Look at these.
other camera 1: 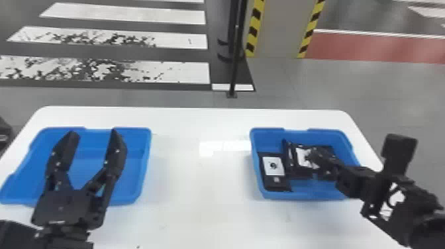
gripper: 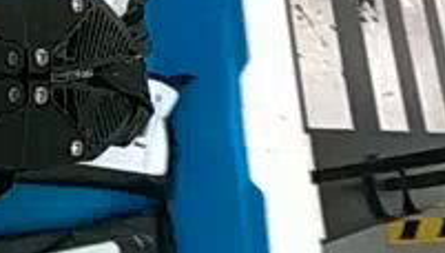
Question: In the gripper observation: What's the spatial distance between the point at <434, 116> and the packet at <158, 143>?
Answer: 325 cm

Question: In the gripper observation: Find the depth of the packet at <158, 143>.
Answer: 30 cm

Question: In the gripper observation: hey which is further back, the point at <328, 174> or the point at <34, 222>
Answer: The point at <328, 174>

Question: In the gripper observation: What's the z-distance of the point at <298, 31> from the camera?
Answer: 201 cm

